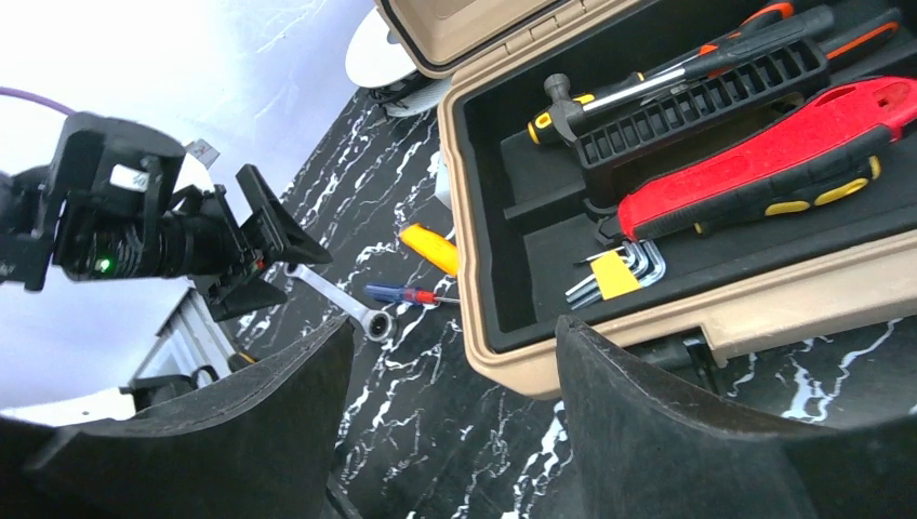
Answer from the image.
Left or right of the gripper: the toolbox at (791, 278)?
Answer: In the photo, the toolbox at (791, 278) is found to the right of the gripper.
Going 9 cm along the direction the fingers point: short of the toolbox at (791, 278) still?
Answer: No.
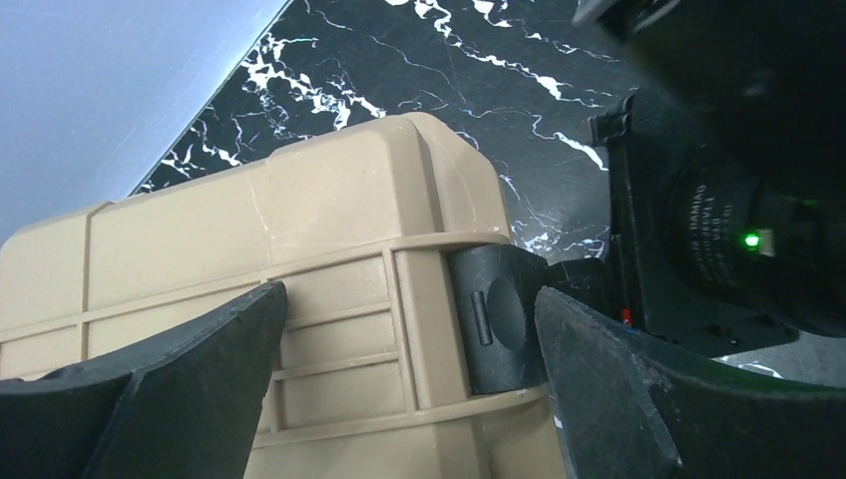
Left or right of the gripper: the black plastic latch at (498, 271)?
Answer: In the photo, the black plastic latch at (498, 271) is found to the right of the gripper.
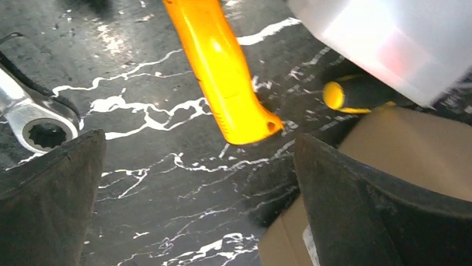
Left or right of the gripper: the yellow utility knife at (248, 124)?
Answer: In the photo, the yellow utility knife at (248, 124) is found to the right of the gripper.
